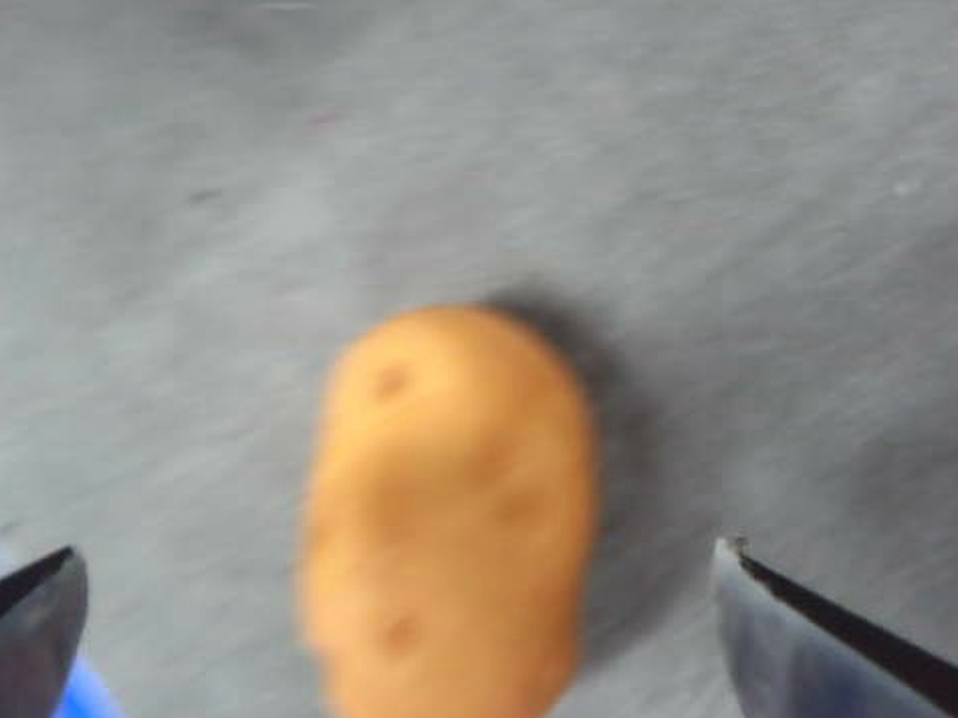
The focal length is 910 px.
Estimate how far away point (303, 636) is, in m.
0.230
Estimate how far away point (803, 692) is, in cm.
11.0
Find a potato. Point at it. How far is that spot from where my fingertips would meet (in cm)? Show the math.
Where the fingertips would meet: pixel (414, 569), depth ≈ 13.4 cm
Potato: pixel (450, 509), depth ≈ 16.9 cm
Ahead = object depth - fingertip depth = 16.9 - 13.4 = 3.5 cm
Right of the fingertips ≈ 0.7 cm
Down from the fingertips ≈ -0.4 cm
Straight-line distance = √(ahead² + right² + down²) = √(3.5² + 0.7² + (-0.4)²) = 3.6 cm
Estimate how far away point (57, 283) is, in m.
0.244
